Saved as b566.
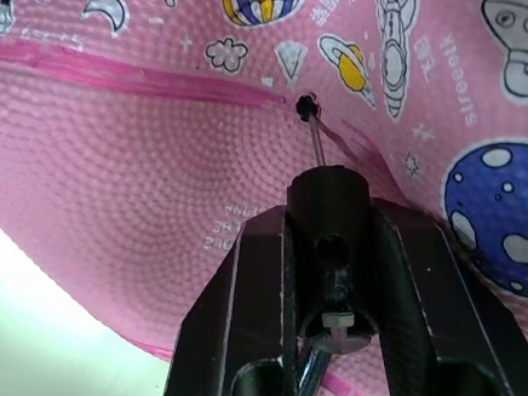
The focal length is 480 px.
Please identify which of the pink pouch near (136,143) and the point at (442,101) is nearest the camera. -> point at (442,101)
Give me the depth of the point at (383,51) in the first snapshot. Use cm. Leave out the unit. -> 8.0
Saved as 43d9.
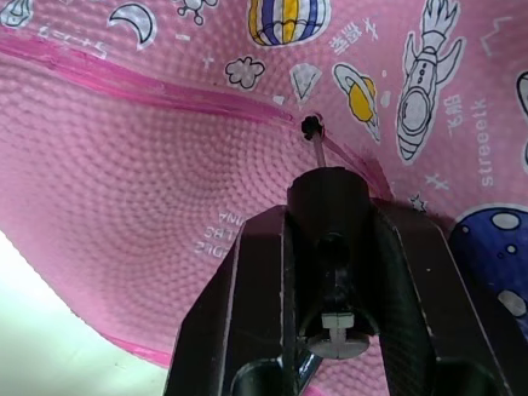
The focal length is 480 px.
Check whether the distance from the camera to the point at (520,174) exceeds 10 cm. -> nope
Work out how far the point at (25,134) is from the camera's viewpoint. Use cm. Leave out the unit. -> 8.7
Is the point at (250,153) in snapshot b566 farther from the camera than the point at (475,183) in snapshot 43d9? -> yep
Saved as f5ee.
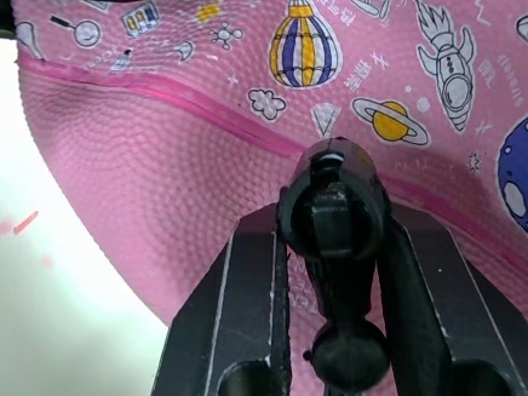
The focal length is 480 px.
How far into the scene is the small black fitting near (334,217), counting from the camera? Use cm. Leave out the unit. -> 8.2
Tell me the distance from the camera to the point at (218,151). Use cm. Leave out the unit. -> 12.3
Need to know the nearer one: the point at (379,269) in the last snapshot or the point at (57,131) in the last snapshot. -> point at (379,269) in the last snapshot
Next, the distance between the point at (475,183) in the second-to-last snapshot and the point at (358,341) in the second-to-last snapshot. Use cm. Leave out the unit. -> 3.3
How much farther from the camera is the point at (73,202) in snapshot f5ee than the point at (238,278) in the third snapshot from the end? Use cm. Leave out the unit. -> 6.2
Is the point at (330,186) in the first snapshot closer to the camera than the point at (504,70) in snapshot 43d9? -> nope
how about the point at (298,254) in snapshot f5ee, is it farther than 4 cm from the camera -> yep
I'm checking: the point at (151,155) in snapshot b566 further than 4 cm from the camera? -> yep
